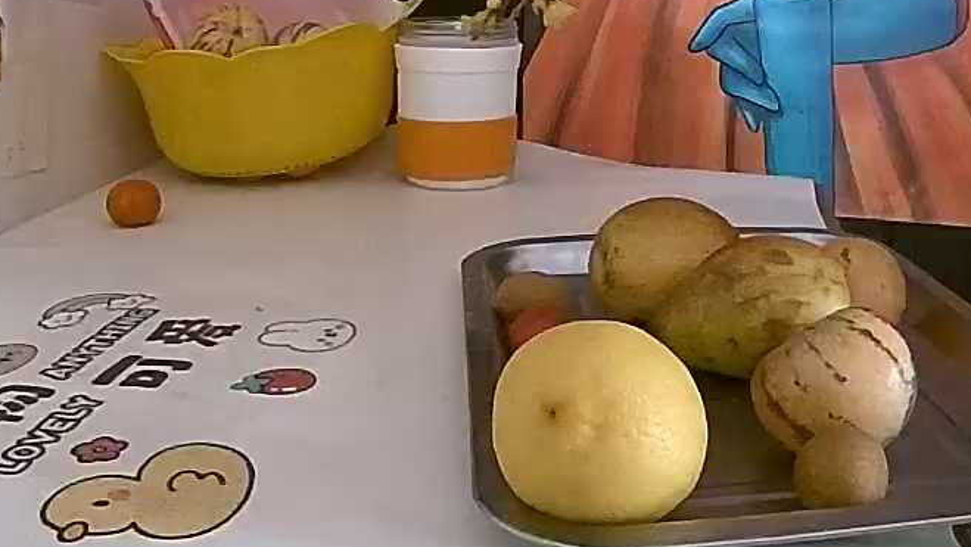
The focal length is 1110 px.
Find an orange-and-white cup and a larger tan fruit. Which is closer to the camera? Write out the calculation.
Orange-and-white cup: at (461, 87), depth ≈ 67.1 cm
Larger tan fruit: at (600, 434), depth ≈ 26.4 cm
Depths: 26.4 < 67.1
Answer: larger tan fruit
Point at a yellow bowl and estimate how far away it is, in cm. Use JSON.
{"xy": [280, 108], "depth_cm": 66.0}
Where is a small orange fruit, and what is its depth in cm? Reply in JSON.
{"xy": [133, 201], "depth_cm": 59.7}
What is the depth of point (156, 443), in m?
0.343
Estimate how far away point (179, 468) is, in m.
0.326
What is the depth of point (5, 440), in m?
0.338
